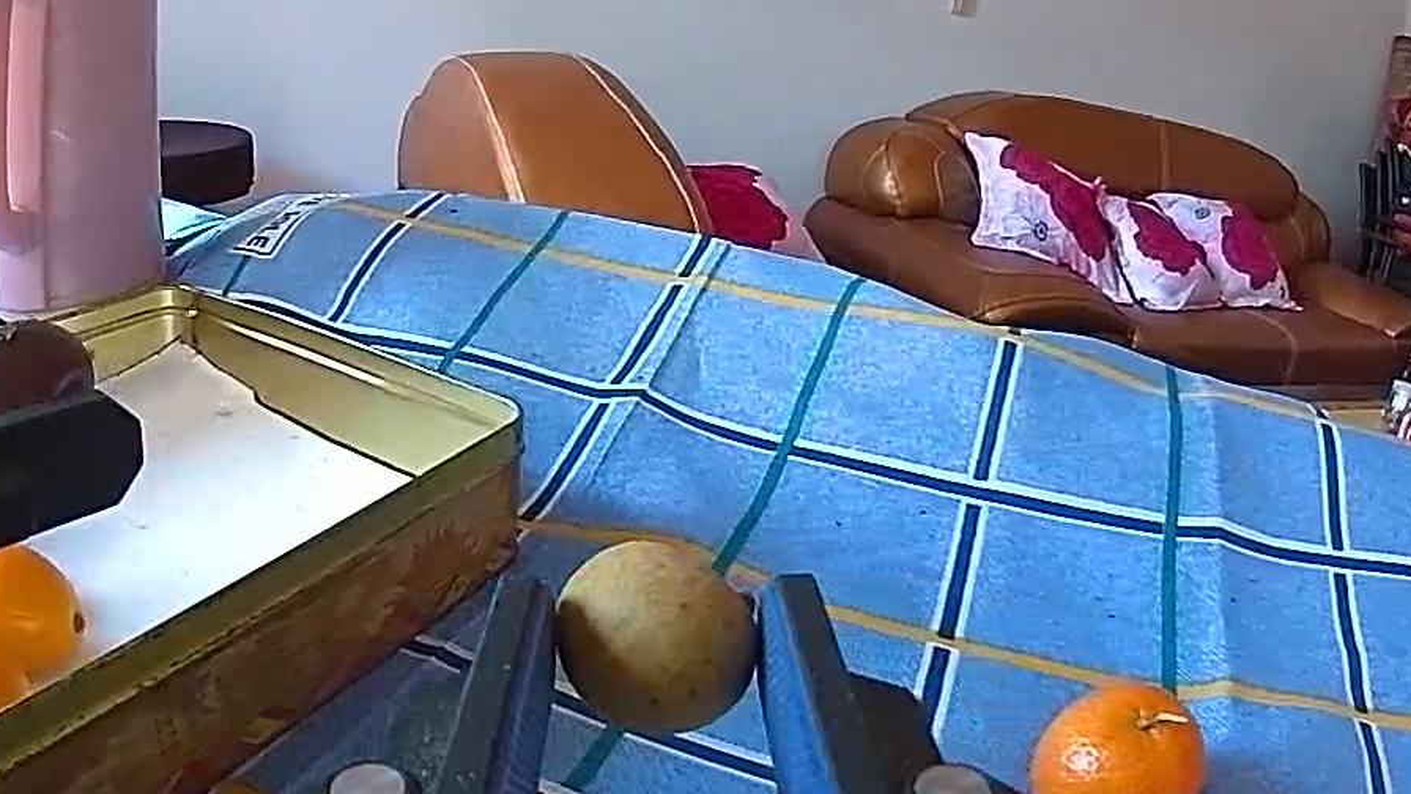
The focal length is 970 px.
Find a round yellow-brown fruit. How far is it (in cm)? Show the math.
Location: (659, 664)
Edge pixels: (588, 561), (722, 715)
Size in the image = sqrt((722 - 588)^2 + (715 - 561)^2) = 204 px
Physical size ≈ 2.6 cm
Distance = focal length * physical size / size in the image = 970 * 2.6 / 204 = 12.4 cm
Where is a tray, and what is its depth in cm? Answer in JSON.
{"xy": [334, 541], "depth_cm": 23.0}
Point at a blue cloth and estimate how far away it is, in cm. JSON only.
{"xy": [1189, 531], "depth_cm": 32.2}
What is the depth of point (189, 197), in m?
1.915
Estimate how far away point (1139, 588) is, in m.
0.308
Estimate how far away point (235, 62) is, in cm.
231.0
